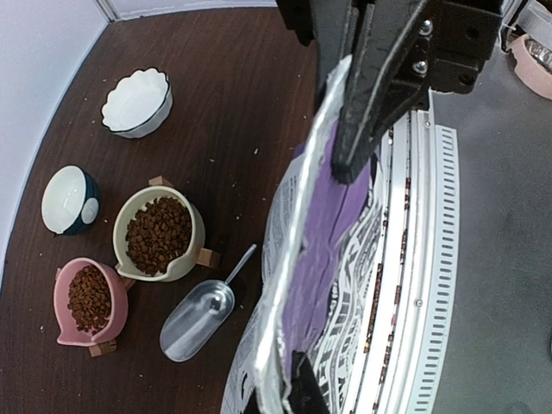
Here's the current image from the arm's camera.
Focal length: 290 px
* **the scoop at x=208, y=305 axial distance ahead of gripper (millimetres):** 208
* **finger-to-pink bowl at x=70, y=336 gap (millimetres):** 402
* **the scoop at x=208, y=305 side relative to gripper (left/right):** left
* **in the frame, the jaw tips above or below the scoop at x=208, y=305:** below
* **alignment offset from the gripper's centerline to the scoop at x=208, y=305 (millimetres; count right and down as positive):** (-100, 162)
